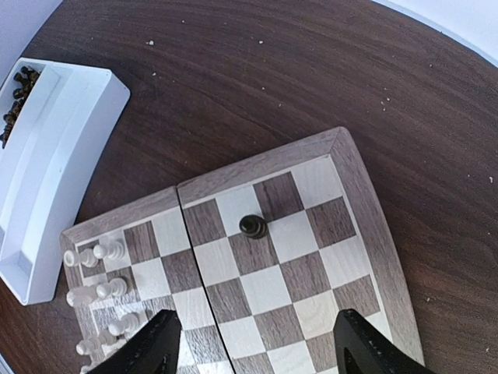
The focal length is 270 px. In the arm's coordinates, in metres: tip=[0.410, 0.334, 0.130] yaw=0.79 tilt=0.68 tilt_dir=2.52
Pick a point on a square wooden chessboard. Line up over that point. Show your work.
Square wooden chessboard: pixel (258, 303)
Spot straight below the gripper: (274, 294)
Gap right in the picture ≈ -0.011 m
Gap up in the picture ≈ -0.007 m
Picture right, in the arm's axes = (cos(yaw), sin(yaw)) = (cos(0.79), sin(0.79)) = (0.704, 0.710)
Picture up, in the arm's axes = (-sin(yaw), cos(yaw)) = (-0.710, 0.704)
Move = gap right × picture right + gap up × picture up = -0.011 × (0.704, 0.710) + (-0.007) × (-0.710, 0.704) = (-0.003, -0.013) m
Target = tip + move = (0.410, 0.334) + (-0.003, -0.013) = (0.407, 0.321) m
Length of the move = √((-0.003)² + (-0.013)²) = 0.013 m
Lined up to begin with (within 0.02 m)? 0.013 < 0.02, so yes
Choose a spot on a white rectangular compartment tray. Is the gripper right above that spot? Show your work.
White rectangular compartment tray: pixel (75, 104)
Spot straight below the gripper: (274, 294)
Gap right in the picture ≈ -0.237 m
Gap up in the picture ≈ 0.199 m
Picture right, in the arm's axes = (cos(yaw), sin(yaw)) = (cos(0.79), sin(0.79)) = (0.704, 0.710)
Picture up, in the arm's axes = (-sin(yaw), cos(yaw)) = (-0.710, 0.704)
Move = gap right × picture right + gap up × picture up = -0.237 × (0.704, 0.710) + 0.199 × (-0.710, 0.704) = (-0.308, -0.028) m
Target = tip + move = (0.410, 0.334) + (-0.308, -0.028) = (0.102, 0.306) m
Length of the move = √((-0.308)² + (-0.028)²) = 0.309 m
Lined up (within 0.02 m)? 0.309 ≥ 0.02, so no
